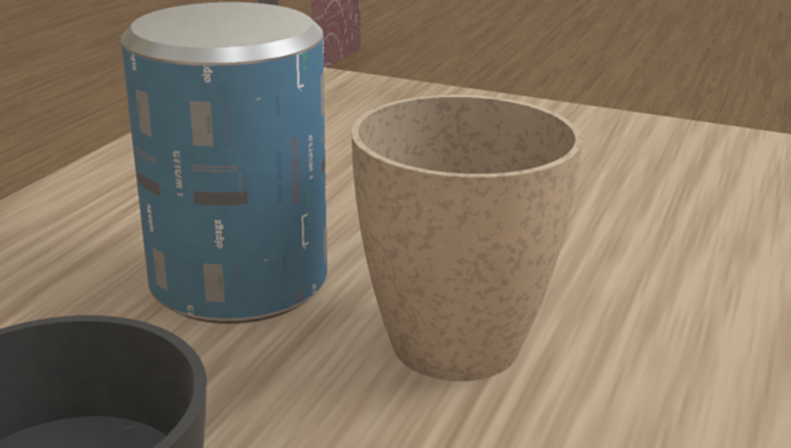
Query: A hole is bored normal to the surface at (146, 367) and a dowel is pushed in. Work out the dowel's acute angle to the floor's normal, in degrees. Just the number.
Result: 83
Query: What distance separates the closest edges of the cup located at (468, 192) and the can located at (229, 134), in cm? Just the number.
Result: 2
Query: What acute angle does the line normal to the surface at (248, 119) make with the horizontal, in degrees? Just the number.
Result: 0
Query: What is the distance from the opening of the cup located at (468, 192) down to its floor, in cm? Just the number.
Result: 8
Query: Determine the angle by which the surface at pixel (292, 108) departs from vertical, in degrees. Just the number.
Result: 0
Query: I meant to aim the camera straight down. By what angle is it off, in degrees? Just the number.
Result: 64
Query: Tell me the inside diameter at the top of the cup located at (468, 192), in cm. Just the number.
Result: 7
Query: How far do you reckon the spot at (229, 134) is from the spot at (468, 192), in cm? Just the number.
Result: 9
